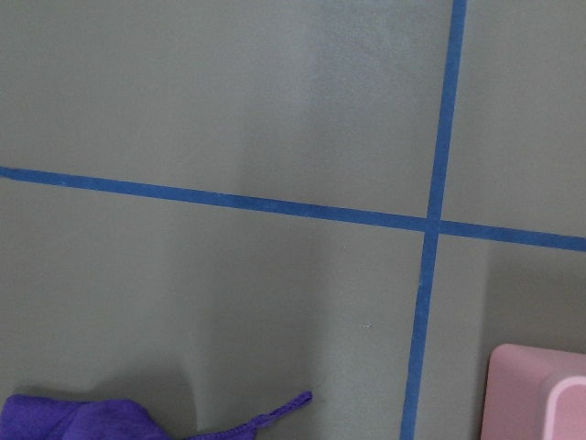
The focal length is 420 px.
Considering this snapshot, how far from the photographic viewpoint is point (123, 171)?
1.079 feet

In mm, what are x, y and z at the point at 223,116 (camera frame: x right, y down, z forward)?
(-54, -77, 323)

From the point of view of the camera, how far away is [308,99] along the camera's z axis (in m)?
0.317

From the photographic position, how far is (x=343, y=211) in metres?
0.313

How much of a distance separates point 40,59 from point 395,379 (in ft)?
1.213

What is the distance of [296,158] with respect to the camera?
317mm

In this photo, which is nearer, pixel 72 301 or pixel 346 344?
pixel 346 344

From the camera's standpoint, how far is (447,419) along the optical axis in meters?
0.302

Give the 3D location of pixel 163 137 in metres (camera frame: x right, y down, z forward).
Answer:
(-0.101, -0.062, 0.327)

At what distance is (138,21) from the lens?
0.331 meters

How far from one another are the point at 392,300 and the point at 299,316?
6.9 cm

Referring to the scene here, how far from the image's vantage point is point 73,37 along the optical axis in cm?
33.6

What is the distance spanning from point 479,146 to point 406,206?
67mm

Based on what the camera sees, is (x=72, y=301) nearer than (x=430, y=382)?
No

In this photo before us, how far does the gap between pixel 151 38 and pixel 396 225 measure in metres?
0.237

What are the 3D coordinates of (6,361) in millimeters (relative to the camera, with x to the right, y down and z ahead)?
(-228, 113, 334)

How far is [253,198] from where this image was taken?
0.319 metres

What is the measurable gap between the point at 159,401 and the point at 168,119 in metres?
0.215

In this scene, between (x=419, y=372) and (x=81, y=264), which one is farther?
(x=81, y=264)

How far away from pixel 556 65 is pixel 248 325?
29.2 cm

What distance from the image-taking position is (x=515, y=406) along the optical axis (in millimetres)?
238
